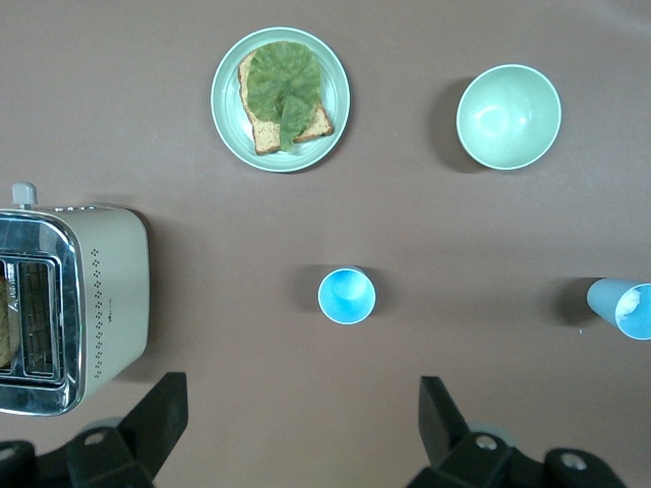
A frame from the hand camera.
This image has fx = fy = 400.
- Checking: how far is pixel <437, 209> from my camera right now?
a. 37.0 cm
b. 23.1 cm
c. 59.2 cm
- c
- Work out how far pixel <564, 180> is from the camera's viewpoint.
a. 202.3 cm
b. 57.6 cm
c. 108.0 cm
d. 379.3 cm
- b
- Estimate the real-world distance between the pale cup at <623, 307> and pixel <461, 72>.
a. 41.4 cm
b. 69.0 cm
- a
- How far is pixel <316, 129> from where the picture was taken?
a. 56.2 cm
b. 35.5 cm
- a
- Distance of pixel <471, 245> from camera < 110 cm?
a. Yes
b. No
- a
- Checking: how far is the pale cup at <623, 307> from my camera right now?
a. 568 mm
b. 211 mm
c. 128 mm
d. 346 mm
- a
